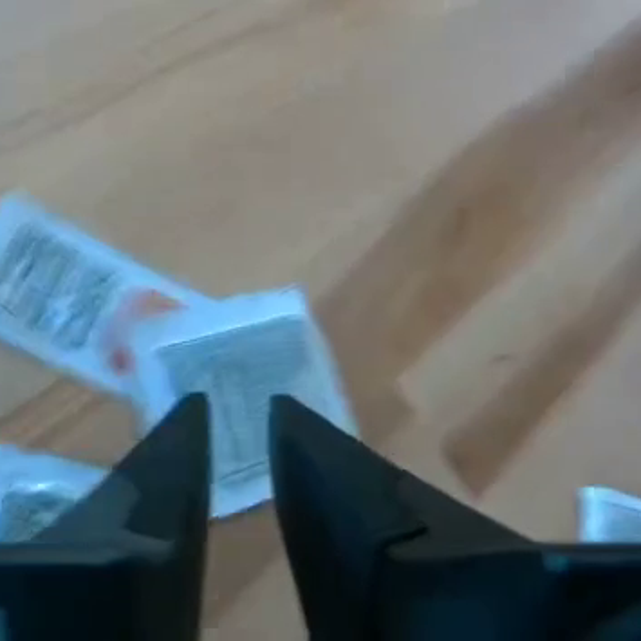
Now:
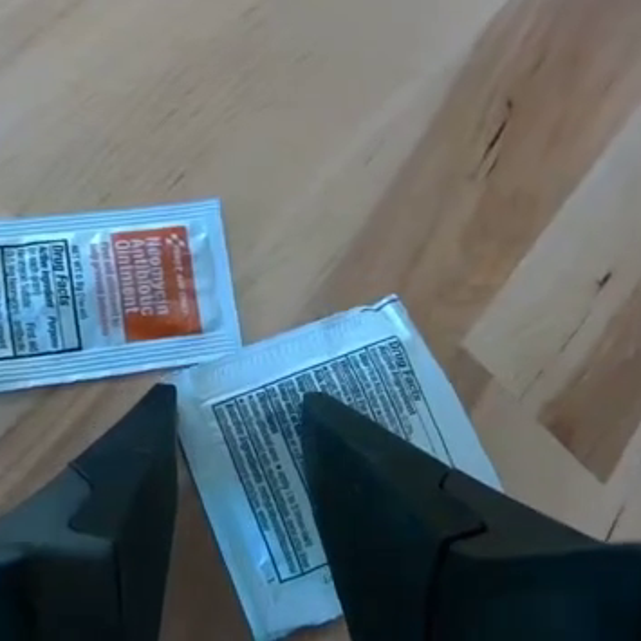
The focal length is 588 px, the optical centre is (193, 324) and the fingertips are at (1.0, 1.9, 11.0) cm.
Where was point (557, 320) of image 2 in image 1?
[464, 379]
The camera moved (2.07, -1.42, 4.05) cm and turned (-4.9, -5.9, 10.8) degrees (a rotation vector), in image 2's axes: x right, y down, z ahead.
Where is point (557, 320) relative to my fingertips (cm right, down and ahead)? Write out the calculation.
Match in image 1: (464, 379)
Lens distortion: small
Corrected for the turn = (464, 379) rotated by (4.9, 5.9, -10.8) degrees = (542, 270)
Disparity in y = 270 - 320 = -50 px
Pixels from centre = 270 - 324 = -54 px
Depth = (focal length · move down - pixels from centre · move ahead) / disparity = (588 · (-1.42) - (-54) · 4.05) / (-50) = (-834.96 - (-218.7)) / (-50) = -616.26 / (-50) = 12.3 cm
Right of the camera = (x - centre x) · depth / focal length = (557 - 193) · 12.3 / 588 = 7.6 cm
Down from the camera = (y - centre y) · depth / focal length = (320 - 324) · 12.3 / 588 = -0.1 cm
Offset = (right, down, depth) - fingertips = (7.6, -0.1, 12.3) - (1.0, 1.9, 11.0) = (6.6, -2.0, 1.3) cm
Between the fingers? no
